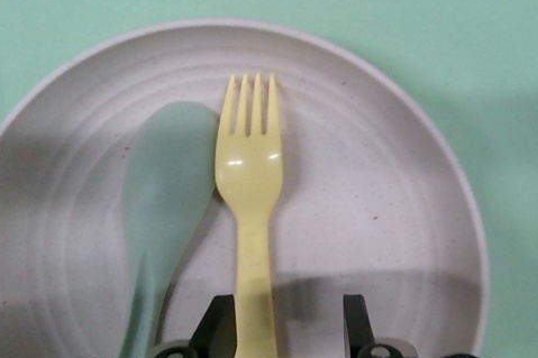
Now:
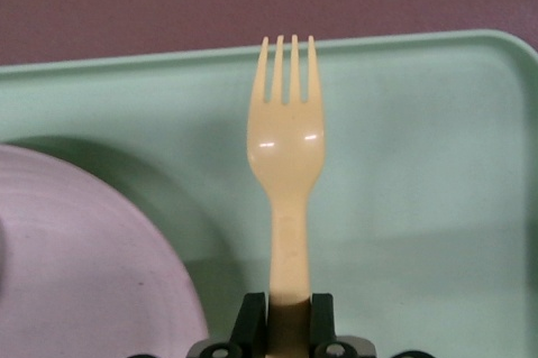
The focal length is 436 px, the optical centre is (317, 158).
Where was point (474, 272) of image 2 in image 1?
out of view
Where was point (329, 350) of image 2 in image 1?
on the gripper
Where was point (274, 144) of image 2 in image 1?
moved
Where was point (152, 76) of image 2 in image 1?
out of view
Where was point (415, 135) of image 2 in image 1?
out of view
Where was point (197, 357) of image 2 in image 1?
on the gripper
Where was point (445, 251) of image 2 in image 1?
out of view
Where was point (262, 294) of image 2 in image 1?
on the gripper
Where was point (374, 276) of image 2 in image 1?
out of view
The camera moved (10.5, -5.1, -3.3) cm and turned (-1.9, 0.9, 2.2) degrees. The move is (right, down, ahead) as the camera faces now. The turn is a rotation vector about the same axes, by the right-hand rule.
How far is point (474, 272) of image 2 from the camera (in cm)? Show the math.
Match in image 1: out of view, so can't triangulate
Depth by eye ≈ 21.6 cm
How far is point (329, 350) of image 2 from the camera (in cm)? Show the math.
Match in image 1: it moves with the camera, so can't triangulate
Depth by eye ≈ 11.7 cm
